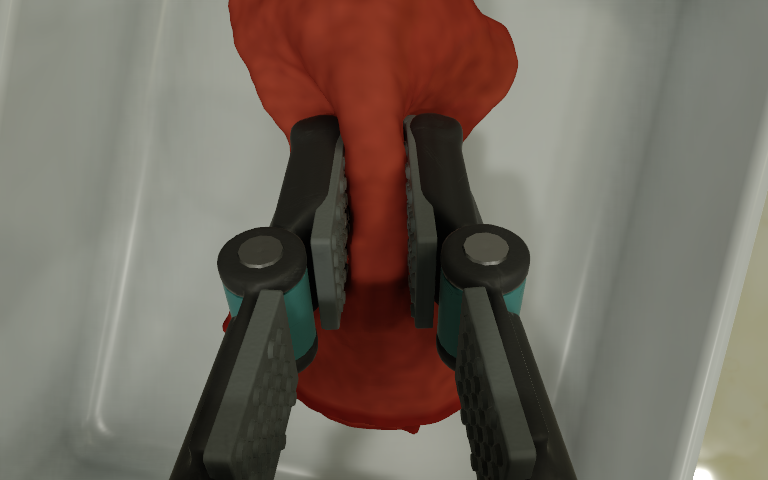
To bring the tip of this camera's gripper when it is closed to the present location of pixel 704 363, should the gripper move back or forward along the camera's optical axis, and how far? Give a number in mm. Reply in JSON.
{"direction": "forward", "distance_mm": 52}

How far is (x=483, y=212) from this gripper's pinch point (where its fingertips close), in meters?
0.125

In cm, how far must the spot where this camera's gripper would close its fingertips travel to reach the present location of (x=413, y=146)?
1.4

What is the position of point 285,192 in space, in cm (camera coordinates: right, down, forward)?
(-1.9, -0.9, 11.8)

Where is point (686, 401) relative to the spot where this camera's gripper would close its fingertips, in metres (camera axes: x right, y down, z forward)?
(0.096, 0.061, 0.055)

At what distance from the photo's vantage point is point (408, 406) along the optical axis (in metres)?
0.139

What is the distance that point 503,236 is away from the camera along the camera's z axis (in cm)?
10.5

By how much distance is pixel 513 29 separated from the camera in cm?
24.7

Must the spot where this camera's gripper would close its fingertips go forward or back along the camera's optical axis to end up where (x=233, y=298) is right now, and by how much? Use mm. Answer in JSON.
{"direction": "back", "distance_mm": 34}

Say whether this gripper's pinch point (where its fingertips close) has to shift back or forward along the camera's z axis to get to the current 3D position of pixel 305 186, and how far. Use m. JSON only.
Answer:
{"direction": "back", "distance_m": 0.019}

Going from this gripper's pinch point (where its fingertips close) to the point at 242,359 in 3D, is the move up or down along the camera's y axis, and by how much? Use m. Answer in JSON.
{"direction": "down", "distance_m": 0.027}

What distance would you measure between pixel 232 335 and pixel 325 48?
64mm

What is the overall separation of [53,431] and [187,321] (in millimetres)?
67

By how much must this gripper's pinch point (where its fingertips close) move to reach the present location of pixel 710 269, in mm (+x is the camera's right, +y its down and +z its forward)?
(104, 19, 56)

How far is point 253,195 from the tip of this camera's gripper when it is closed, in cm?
12.9

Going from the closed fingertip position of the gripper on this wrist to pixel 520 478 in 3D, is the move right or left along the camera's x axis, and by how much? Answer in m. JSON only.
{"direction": "right", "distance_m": 0.019}

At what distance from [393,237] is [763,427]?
22.5cm

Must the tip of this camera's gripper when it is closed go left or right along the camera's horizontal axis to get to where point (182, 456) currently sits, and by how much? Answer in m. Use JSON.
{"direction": "left", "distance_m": 0.026}

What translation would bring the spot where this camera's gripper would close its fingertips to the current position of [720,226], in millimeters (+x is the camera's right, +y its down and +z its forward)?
(107, 6, 56)

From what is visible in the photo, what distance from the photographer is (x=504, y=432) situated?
78 millimetres
